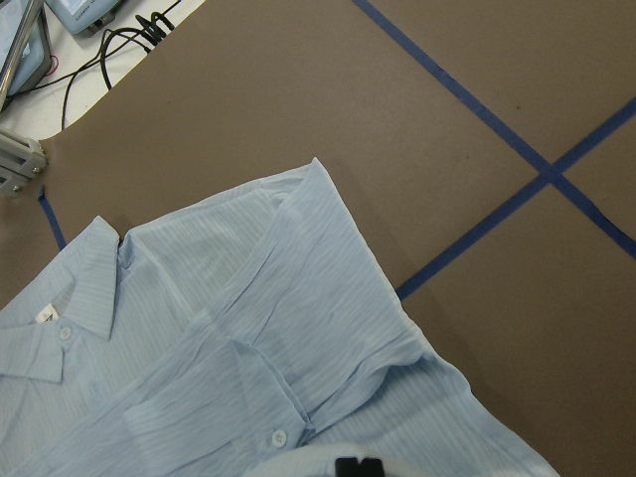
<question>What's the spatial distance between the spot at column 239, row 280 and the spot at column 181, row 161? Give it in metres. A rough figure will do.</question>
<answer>0.15 m.</answer>
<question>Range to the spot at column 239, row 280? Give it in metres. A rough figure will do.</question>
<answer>0.41 m.</answer>
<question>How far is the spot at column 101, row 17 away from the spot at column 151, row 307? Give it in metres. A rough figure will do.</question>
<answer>0.54 m.</answer>
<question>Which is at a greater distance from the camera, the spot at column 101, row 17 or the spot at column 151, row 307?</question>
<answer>The spot at column 101, row 17.</answer>
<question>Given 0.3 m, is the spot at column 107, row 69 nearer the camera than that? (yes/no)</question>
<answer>No.</answer>
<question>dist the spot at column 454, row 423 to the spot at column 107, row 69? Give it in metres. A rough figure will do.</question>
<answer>0.69 m.</answer>
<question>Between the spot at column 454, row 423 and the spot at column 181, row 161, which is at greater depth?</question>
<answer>The spot at column 181, row 161.</answer>
